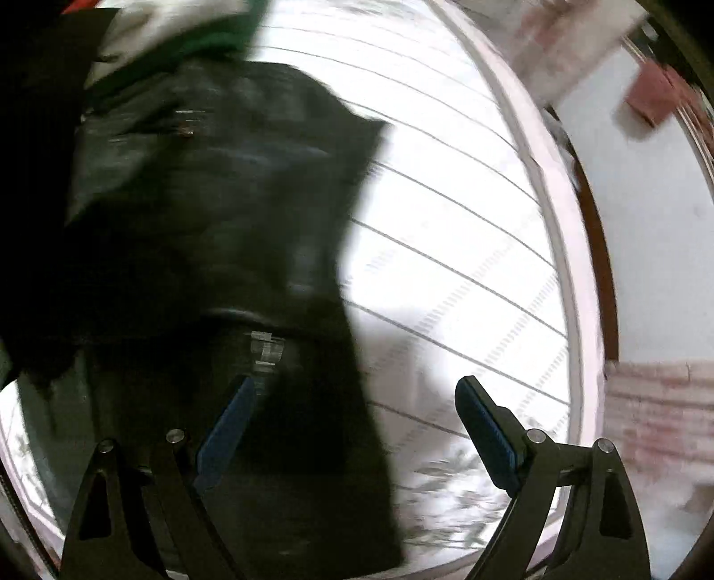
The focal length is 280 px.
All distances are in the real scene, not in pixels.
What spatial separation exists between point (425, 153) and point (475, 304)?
0.16 m

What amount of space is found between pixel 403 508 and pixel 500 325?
19.7 centimetres

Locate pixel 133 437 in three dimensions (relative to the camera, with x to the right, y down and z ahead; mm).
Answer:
(-170, 103, 143)

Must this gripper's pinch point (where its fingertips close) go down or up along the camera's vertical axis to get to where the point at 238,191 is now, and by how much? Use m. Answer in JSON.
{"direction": "up", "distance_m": 0.124}

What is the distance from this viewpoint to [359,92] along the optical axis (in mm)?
252

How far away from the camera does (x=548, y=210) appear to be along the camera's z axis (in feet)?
0.84

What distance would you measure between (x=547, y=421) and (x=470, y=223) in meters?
0.23

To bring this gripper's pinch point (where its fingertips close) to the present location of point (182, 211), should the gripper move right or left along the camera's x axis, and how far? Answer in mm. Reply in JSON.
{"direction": "left", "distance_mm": 130}

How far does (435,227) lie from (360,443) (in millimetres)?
199

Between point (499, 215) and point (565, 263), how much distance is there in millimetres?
107

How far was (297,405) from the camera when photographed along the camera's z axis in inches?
7.15

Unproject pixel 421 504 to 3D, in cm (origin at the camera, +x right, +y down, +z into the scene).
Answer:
(6.5, 18.8, 20.3)

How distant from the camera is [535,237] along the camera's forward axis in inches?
9.87

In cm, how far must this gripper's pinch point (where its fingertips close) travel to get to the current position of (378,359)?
9.5

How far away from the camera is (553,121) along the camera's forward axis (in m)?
0.28

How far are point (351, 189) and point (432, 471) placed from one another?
0.26m

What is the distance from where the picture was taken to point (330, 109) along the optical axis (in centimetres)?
22.7

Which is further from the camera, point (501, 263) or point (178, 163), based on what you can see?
point (501, 263)

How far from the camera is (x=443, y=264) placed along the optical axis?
0.784 ft

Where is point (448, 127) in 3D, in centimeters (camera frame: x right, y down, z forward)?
(11.1, -20.4, 25.5)

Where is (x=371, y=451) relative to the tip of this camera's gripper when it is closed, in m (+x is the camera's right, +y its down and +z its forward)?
(0.014, 0.077, 0.063)

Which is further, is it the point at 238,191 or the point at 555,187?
the point at 555,187

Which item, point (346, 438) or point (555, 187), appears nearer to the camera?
point (346, 438)

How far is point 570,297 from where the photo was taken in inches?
9.72

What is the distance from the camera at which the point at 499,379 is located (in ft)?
0.75
